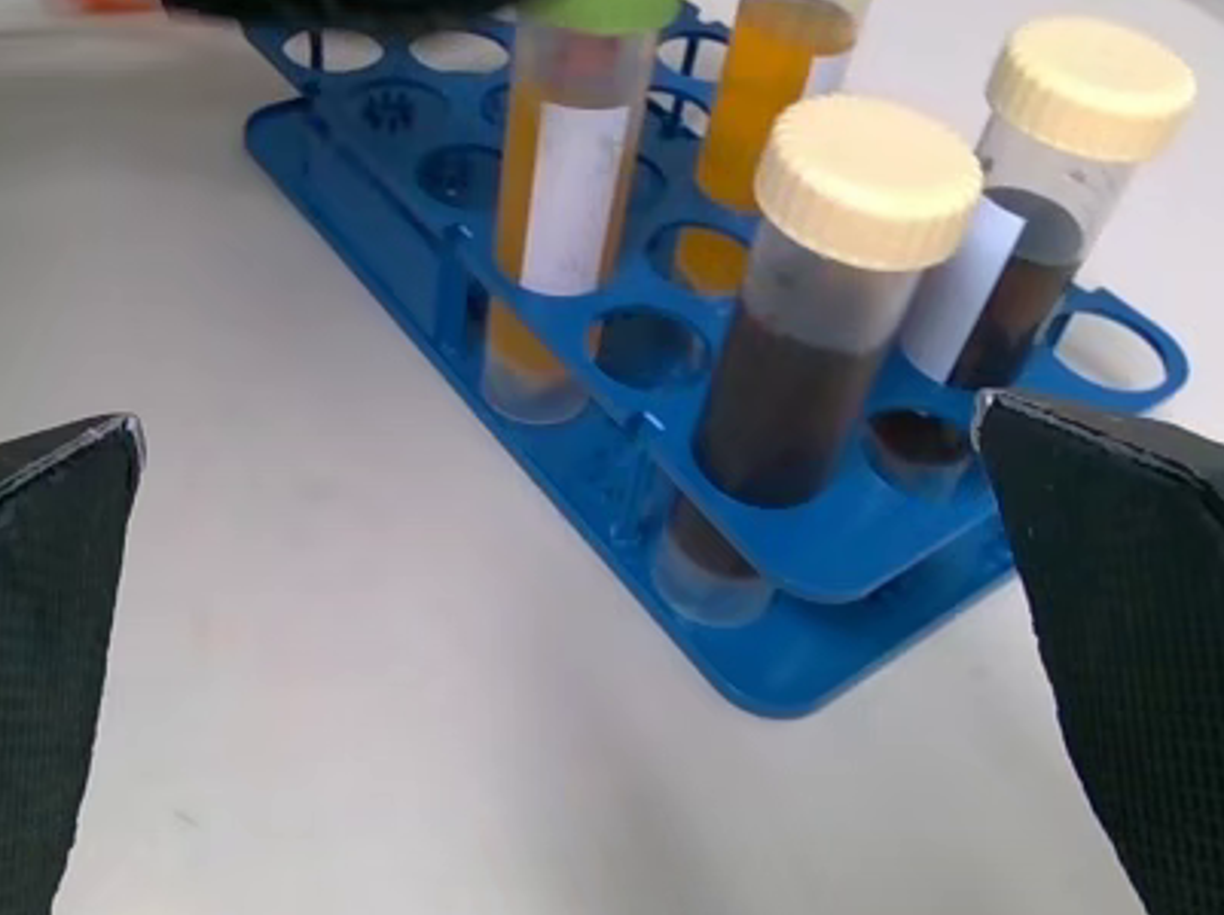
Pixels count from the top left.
Could you tell me whether the cream cap seen at (871, 184) would fit into a gap 1 cm wide? True or false?
=> False.
What depth would a depth sensor at the camera report for the cream cap seen at (871, 184)?
=> 18.4 cm.
